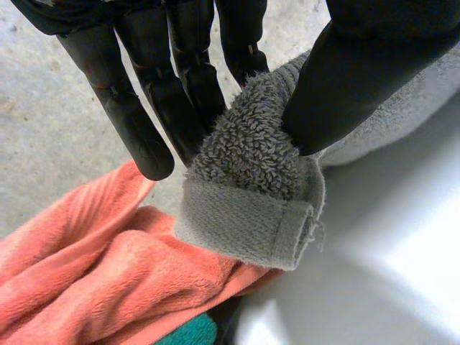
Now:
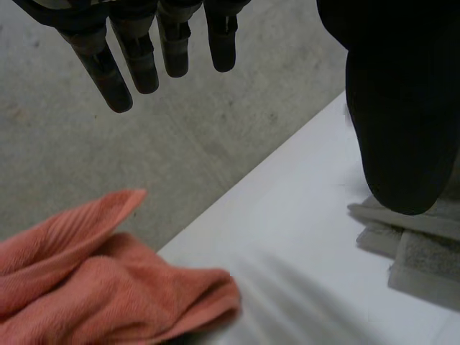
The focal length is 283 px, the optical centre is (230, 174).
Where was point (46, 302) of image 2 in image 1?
[82, 285]
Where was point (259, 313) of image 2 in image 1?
[311, 264]
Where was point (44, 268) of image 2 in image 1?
[72, 251]
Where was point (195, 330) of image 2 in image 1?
[242, 294]
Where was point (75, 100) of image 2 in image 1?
[68, 84]
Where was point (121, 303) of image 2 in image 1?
[163, 273]
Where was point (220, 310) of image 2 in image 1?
[267, 267]
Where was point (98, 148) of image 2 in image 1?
[102, 132]
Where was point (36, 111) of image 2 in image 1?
[30, 103]
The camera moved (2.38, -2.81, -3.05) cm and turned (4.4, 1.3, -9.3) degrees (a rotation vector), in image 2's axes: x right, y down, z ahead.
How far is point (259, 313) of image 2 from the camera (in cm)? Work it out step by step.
In image 1: (311, 264)
Lens distortion: small
With the camera's turn undone = (311, 264) rotated by (-4.4, -1.3, 9.3) degrees = (289, 300)
Shift in x = 289 − 259 = 30 px
Pixels from centre = 289 − 230 = 59 px
Depth = (focal length × move right − pixels from centre × move ahead) ÷ shift = (283 × 2.38 − 59 × (-3.05)) ÷ 30 = (673.54 − (-179.95)) ÷ 30 = 853.49 ÷ 30 = 28.4 cm
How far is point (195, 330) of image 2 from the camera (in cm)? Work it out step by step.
In image 1: (242, 294)
Lens distortion: small
With the camera's turn undone = (242, 294) rotated by (-4.4, -1.3, 9.3) degrees = (214, 320)
Shift in x = 214 − 195 = 19 px
Pixels from centre = 214 − 230 = -16 px
Depth = (focal length × move right − pixels from centre × move ahead) ÷ shift = (283 × 2.38 − (-16) × (-3.05)) ÷ 19 = (673.54 − 48.8) ÷ 19 = 624.74 ÷ 19 = 32.9 cm
